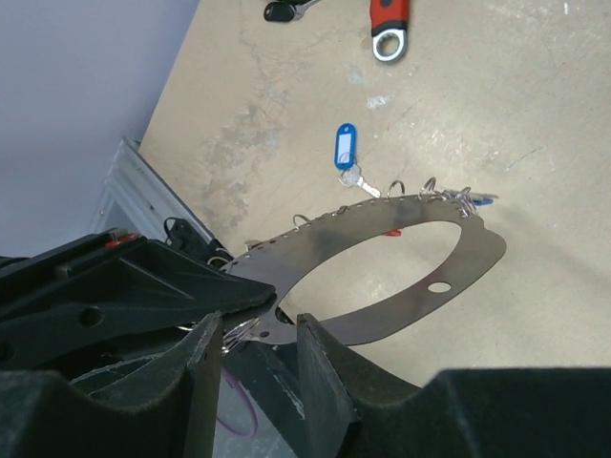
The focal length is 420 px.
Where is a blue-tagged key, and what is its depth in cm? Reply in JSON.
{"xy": [346, 133], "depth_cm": 43.0}
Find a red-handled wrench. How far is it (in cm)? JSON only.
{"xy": [388, 29], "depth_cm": 39.2}
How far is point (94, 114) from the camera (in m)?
0.61
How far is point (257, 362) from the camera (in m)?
0.51
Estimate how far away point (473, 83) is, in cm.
35.8
